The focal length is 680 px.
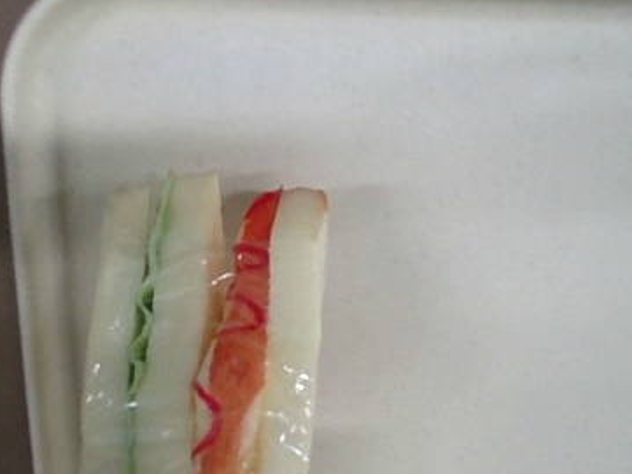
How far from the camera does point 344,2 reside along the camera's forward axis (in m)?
0.183

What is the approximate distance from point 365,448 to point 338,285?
0.053 m

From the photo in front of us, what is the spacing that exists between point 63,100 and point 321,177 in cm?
7.1

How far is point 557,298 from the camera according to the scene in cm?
20.5

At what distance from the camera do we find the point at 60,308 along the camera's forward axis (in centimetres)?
18.8

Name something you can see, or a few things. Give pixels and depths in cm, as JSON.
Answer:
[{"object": "wrapped sandwich", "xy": [203, 422], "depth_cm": 12.0}, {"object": "tray", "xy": [562, 282], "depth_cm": 20.4}]

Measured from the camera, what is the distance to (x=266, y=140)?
187 mm

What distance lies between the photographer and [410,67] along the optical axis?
7.37 inches

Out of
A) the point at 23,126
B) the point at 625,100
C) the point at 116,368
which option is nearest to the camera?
the point at 116,368

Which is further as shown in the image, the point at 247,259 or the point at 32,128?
the point at 32,128

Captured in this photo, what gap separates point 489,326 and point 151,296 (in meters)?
0.110

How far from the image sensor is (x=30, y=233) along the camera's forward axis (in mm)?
182

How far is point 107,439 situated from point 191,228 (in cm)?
4.6

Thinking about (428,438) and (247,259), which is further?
(428,438)

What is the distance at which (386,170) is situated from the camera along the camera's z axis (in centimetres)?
19.2

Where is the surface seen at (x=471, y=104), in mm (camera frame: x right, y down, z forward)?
(43, -36, 191)

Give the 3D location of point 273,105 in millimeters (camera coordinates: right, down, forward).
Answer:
(-12, -35, 185)

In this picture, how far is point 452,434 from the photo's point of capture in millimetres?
210
